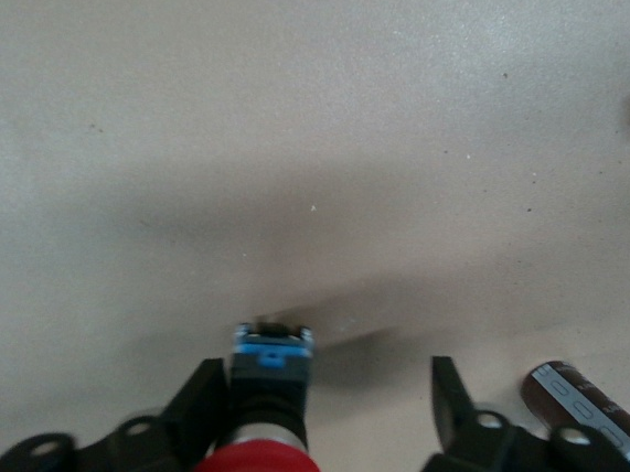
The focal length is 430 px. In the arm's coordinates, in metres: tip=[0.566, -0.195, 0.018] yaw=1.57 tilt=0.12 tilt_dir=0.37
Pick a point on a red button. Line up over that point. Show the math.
Red button: pixel (263, 429)
Going straight down, the gripper lands at: (330, 340)
Gap right in the image ≈ -0.020 m
Gap up in the image ≈ 0.004 m
Image right, in the arm's axes = (cos(yaw), sin(yaw)) = (cos(1.57), sin(1.57)) = (0.001, 1.000)
Image up, in the arm's axes = (-sin(yaw), cos(yaw)) = (-1.000, 0.001)
Move = gap right * image right + gap up * image up = -0.020 * (0.001, 1.000) + 0.004 * (-1.000, 0.001) = (-0.004, -0.020) m
Target = tip + move = (0.566, -0.195) + (-0.004, -0.020) = (0.562, -0.215) m
Distance to move = sqrt((-0.004)^2 + (-0.020)^2) = 0.02040 m
Lined up to begin with (within 0.02 m)? 0.02040 >= 0.02, so no
